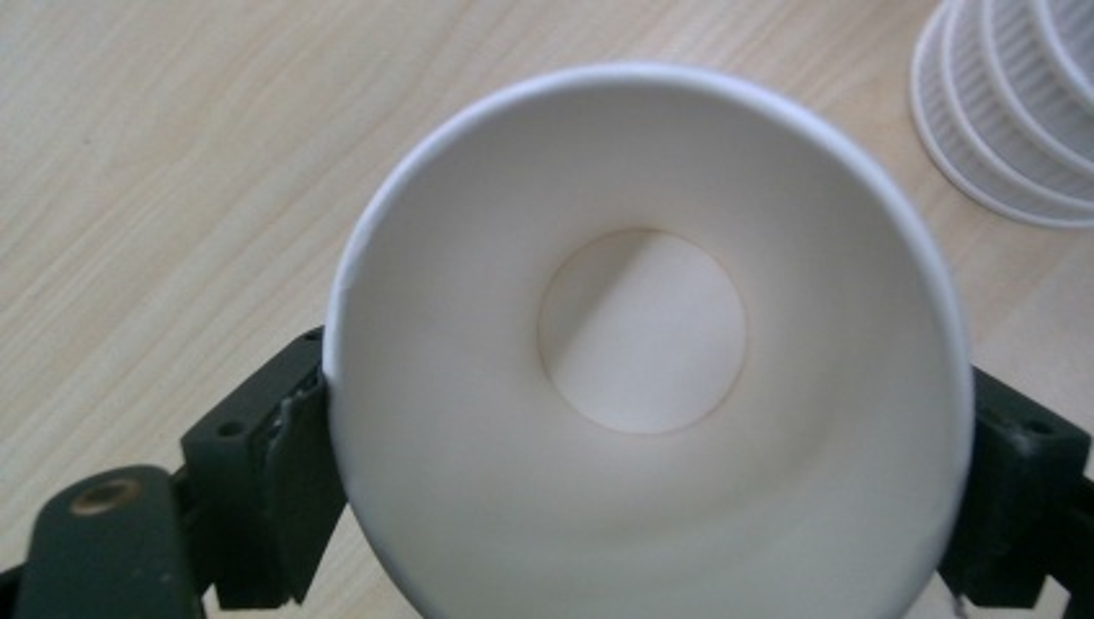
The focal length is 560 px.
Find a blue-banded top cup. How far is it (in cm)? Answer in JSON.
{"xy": [648, 357], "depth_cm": 13.8}
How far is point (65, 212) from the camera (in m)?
0.185
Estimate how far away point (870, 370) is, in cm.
7.4
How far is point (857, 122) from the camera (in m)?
0.162
